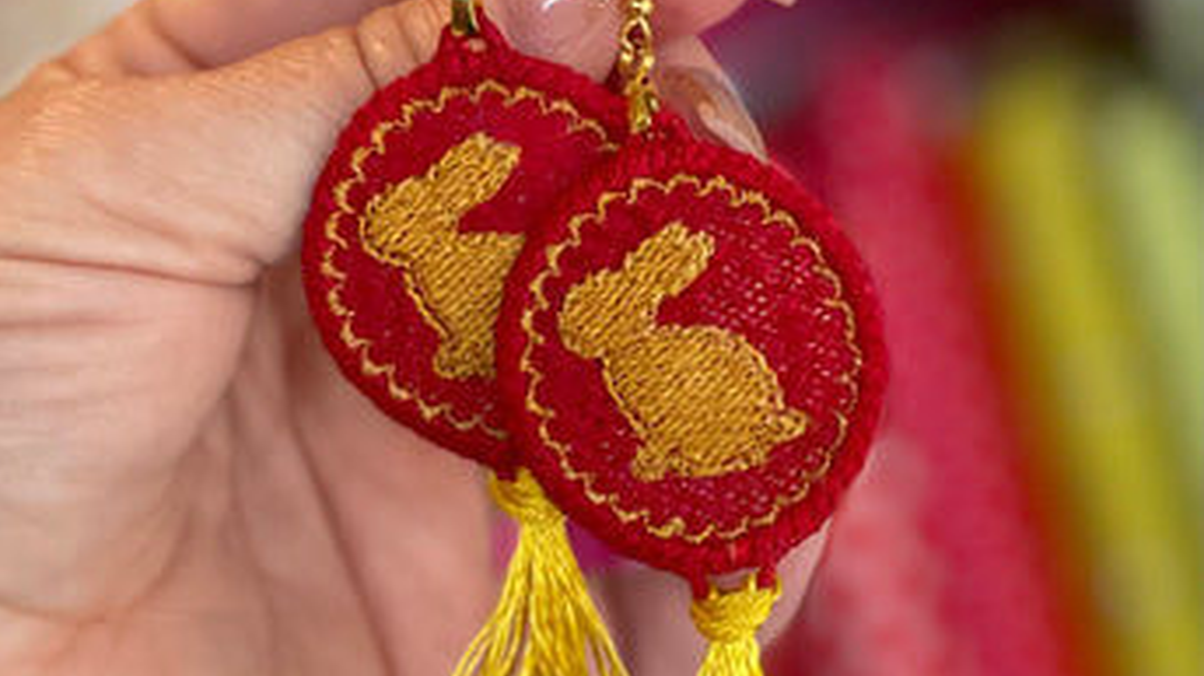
The camera is separated from pixel (432,390) by 0.26 m.
The embroidered lace earring at (708,485) is at a depth of 0.25 m.
The camera is separated from the gold rabbit embroidery at (677,366) by 0.25 m.
The camera is separated from pixel (372,309) by 0.25 m.
The straight-line distance between the gold rabbit embroidery at (677,366) and the embroidered lace earring at (708,485) is 0.01 m.
